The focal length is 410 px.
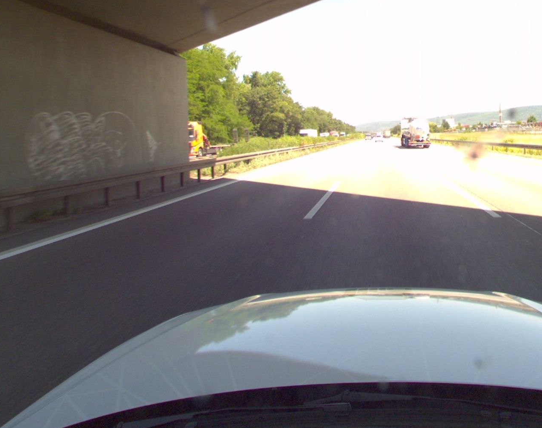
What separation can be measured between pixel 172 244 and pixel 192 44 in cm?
1060

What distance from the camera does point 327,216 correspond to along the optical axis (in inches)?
310

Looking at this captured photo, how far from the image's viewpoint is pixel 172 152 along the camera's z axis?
1572 cm

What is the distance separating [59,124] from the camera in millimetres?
10760

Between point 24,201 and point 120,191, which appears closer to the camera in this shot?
point 24,201

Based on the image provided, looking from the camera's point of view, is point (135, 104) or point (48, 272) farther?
point (135, 104)

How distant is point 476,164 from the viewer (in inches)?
717

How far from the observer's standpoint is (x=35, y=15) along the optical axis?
9.80 meters

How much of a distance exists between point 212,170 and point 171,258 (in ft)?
45.0

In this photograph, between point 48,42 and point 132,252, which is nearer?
point 132,252

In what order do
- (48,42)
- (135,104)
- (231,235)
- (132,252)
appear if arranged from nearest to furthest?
(132,252)
(231,235)
(48,42)
(135,104)

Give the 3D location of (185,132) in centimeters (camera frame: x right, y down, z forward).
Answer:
(-310, -308, 1662)

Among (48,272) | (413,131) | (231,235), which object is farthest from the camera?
(413,131)

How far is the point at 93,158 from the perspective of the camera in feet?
39.2

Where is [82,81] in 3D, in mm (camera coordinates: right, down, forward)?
(-4544, -3337, 11326)

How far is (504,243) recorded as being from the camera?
210 inches

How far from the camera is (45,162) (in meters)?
10.5

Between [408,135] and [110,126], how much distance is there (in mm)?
35935

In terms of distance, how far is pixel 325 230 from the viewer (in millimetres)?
6685

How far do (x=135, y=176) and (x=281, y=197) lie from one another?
160 inches

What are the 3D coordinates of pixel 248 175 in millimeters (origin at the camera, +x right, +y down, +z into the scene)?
(-740, -1506, 16801)

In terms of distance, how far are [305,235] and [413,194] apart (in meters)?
4.71

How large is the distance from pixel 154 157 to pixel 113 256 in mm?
9217
